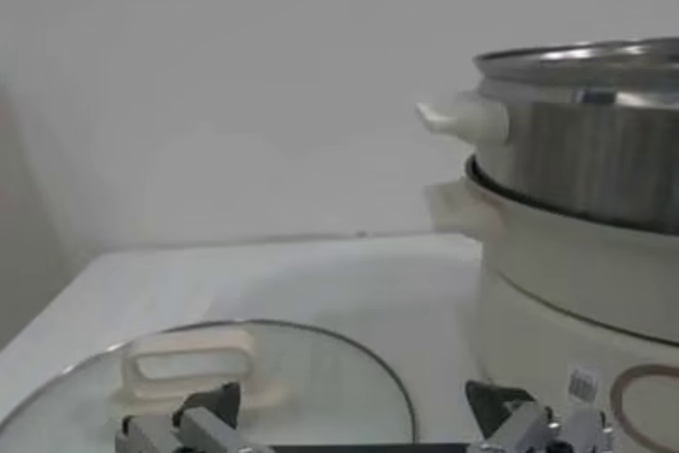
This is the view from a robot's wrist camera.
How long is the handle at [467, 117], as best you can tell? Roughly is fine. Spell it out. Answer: Five centimetres
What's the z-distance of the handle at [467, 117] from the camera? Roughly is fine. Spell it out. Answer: Thirty-two centimetres
